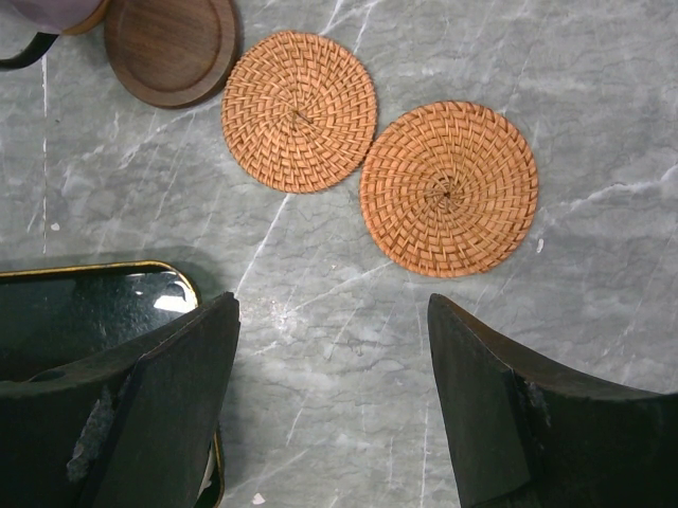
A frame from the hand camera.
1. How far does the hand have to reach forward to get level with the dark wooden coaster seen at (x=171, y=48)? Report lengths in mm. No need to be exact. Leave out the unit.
185
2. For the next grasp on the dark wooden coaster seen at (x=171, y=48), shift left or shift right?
left
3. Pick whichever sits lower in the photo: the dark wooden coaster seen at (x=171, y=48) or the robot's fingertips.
the robot's fingertips
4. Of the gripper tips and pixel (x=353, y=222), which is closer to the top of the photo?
pixel (x=353, y=222)
